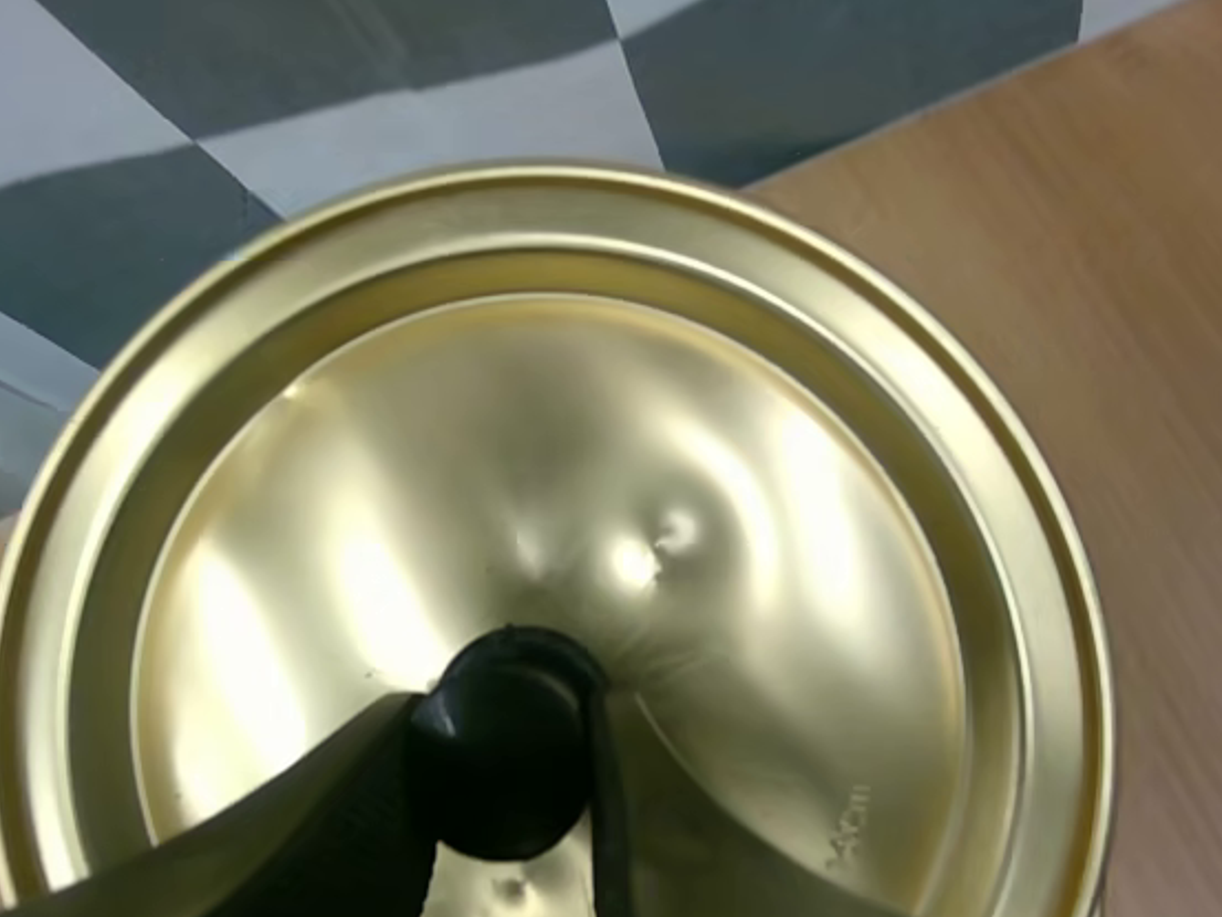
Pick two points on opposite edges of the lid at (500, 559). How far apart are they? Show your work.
Physical size ≈ 18.0 cm
Edges: (32, 497), (1101, 639)
Size in the image = √((1101 − 32)² + (639 − 497)²) = 1078 px
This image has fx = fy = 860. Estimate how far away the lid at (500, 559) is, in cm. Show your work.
Depth = focal length × physical size / size in the image = 860 × 18.0 / 1078 = 14.4 cm
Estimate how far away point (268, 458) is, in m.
0.160
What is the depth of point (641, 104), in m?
0.312
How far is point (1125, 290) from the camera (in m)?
0.279
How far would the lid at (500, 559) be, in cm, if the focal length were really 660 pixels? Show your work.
Depth = focal length × physical size / size in the image = 660 × 18.0 / 1078 = 11.0 cm
